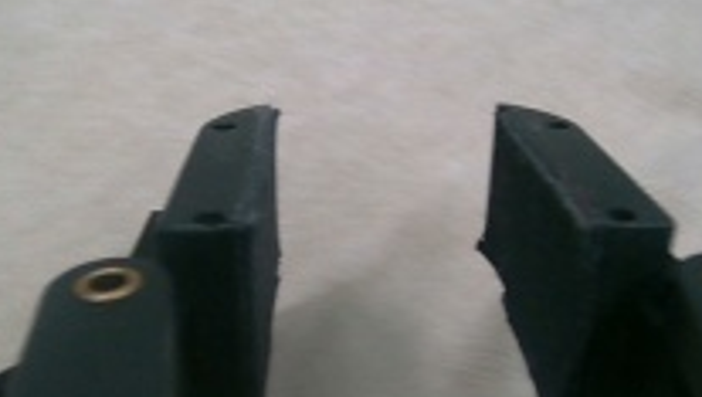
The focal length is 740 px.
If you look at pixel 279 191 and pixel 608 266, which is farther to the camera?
pixel 279 191

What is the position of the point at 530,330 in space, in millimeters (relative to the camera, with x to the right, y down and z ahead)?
(22, 16, 91)

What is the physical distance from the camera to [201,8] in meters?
0.18

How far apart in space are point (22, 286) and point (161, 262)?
65mm

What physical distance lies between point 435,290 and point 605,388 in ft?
0.20

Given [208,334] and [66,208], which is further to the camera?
[66,208]

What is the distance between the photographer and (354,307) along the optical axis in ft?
0.45

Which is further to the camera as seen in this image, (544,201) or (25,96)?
(25,96)

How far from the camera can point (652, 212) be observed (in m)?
0.08

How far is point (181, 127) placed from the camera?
156mm

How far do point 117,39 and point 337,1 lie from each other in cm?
5.5

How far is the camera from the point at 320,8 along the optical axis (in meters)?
0.19

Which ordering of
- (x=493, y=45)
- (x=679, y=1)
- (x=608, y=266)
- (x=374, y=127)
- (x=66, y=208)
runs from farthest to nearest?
(x=679, y=1) > (x=493, y=45) > (x=374, y=127) > (x=66, y=208) > (x=608, y=266)

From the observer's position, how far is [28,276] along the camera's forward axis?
12.9 centimetres

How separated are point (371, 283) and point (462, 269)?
18 mm

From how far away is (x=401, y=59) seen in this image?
7.04 inches

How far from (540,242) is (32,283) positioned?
0.293 ft

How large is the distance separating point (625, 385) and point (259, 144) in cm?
5.2

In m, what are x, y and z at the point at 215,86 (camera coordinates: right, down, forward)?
(-0.030, -0.025, 0.164)

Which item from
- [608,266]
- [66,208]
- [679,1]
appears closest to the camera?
[608,266]

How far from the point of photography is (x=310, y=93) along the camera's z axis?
167 mm

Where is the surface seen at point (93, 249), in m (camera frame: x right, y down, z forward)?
(-0.047, 0.009, 0.134)

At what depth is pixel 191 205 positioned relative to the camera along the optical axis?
0.08 metres
